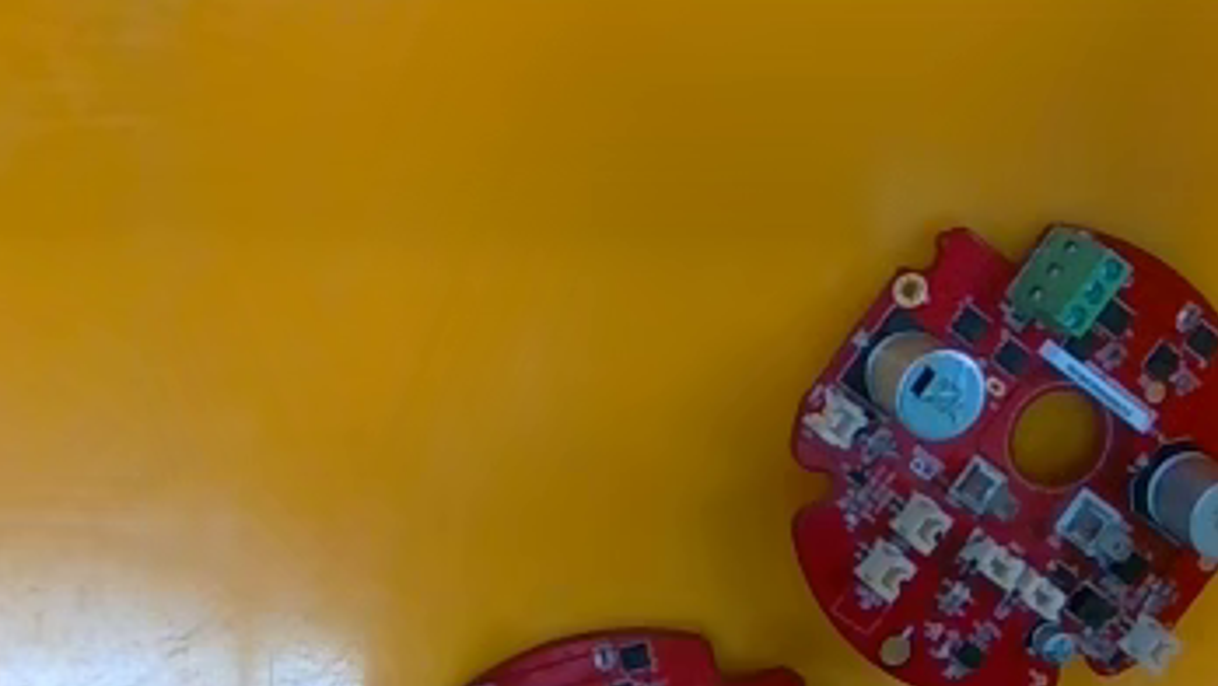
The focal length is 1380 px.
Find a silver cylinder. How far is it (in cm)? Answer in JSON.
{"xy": [932, 393], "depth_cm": 23.0}
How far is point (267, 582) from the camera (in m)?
0.264
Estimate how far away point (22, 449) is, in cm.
25.4
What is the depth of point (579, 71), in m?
0.237
